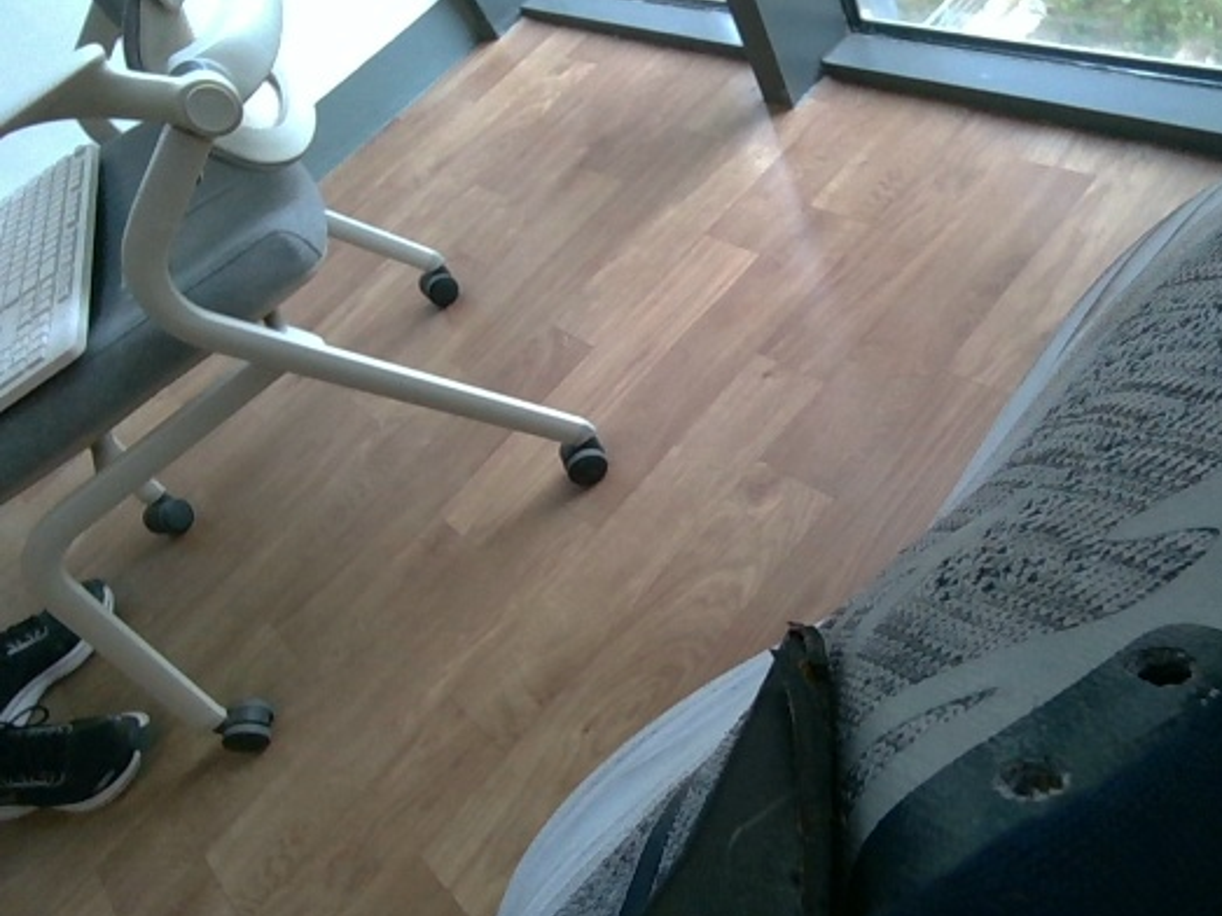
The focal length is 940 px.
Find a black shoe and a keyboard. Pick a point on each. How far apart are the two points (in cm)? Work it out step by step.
Black shoe: at (71, 769), depth ≈ 94.7 cm
Keyboard: at (43, 216), depth ≈ 87.0 cm
Gap across the image ≈ 54.8 cm
Depth gap = 94.7 - 87.0 = 7.7 cm
Distance = sqrt(gap across the image^2 + depth gap^2) = sqrt(54.8^2 + 7.7^2) = 55.3 cm
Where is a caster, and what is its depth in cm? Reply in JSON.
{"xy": [585, 456], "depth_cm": 99.0}
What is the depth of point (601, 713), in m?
0.826
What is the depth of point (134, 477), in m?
0.805
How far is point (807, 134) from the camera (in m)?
1.286
